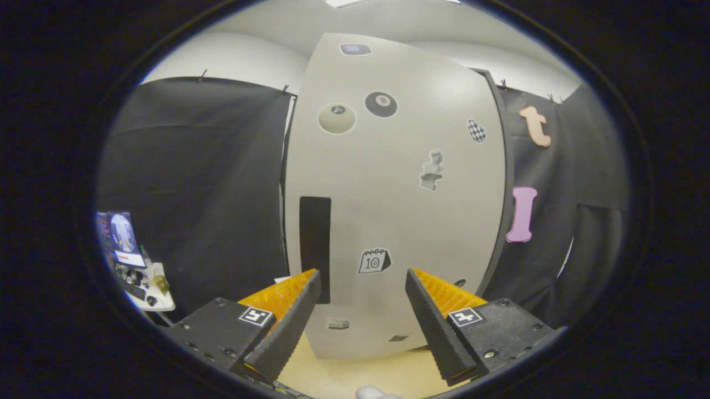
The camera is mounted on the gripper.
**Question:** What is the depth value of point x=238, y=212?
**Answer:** 0.880 m

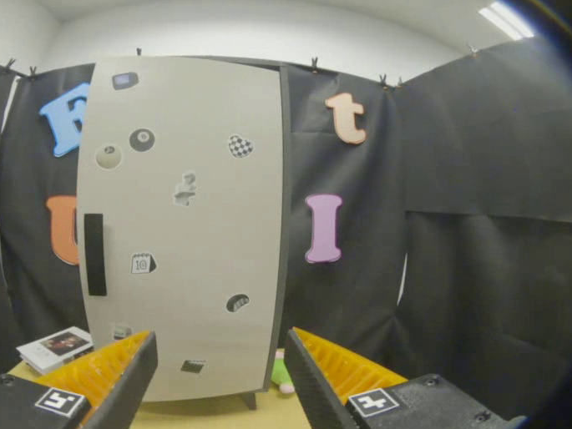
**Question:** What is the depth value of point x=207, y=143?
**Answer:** 0.409 m

